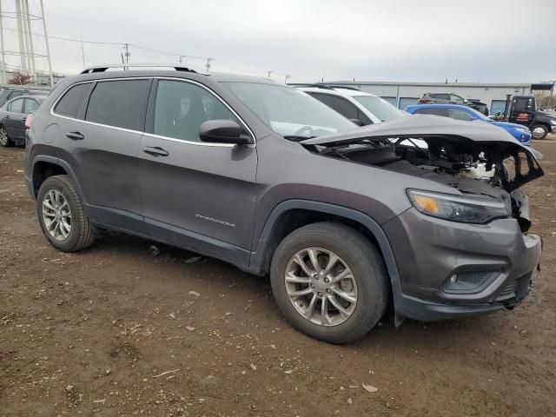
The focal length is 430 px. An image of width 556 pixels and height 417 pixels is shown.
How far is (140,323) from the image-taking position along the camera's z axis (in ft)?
10.0

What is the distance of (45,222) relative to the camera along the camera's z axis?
442 centimetres

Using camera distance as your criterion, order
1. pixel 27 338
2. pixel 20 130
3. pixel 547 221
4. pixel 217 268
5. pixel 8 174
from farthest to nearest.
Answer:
pixel 20 130 > pixel 8 174 > pixel 547 221 > pixel 217 268 > pixel 27 338

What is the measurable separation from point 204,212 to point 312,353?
1.27 metres

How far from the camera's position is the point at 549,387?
8.15ft

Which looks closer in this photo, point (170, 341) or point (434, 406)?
point (434, 406)

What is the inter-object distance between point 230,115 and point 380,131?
112 centimetres

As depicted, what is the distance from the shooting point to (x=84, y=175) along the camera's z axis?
13.0ft

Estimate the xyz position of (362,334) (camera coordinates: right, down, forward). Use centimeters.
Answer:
(53, 79, 271)

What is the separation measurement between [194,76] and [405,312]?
7.68 ft

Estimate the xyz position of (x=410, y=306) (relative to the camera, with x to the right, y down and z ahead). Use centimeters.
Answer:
(77, 57, 253)

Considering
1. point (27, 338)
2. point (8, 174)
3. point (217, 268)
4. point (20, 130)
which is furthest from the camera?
point (20, 130)

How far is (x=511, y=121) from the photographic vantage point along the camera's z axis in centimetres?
2172

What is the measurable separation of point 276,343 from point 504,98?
45.2 m

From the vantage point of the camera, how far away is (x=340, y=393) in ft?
7.84

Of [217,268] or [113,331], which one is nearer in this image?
[113,331]

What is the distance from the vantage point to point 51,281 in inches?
145

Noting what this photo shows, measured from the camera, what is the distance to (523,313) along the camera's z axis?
11.1 ft

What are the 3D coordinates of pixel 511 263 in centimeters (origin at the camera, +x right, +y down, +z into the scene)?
(134, 32, 248)

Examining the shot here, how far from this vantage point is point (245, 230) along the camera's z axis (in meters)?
3.07

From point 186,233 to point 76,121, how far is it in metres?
1.69

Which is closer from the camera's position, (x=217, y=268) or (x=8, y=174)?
(x=217, y=268)

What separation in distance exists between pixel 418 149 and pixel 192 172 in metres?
1.91
